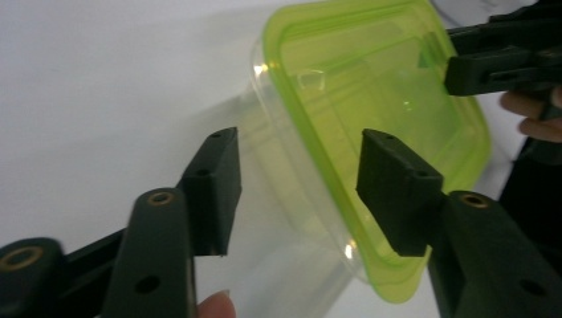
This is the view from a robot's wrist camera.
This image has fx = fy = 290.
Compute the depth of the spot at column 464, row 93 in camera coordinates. That's 17.2 centimeters.
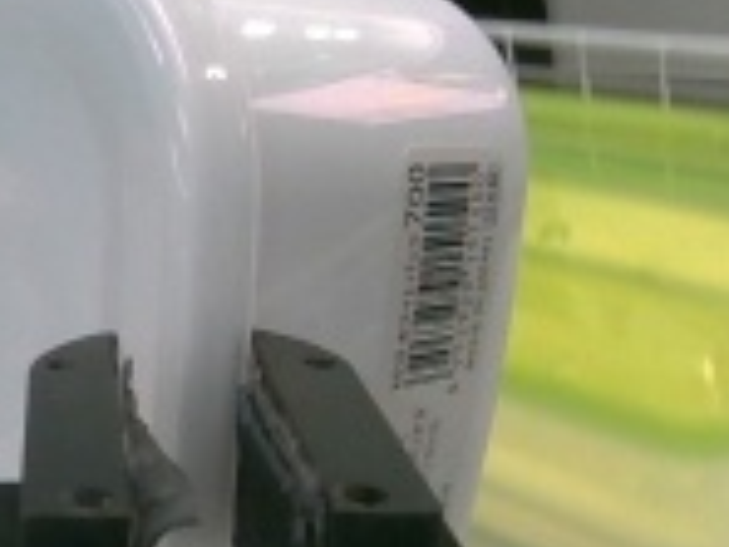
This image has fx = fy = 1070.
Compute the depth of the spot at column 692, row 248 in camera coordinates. That's 32.5 centimeters.
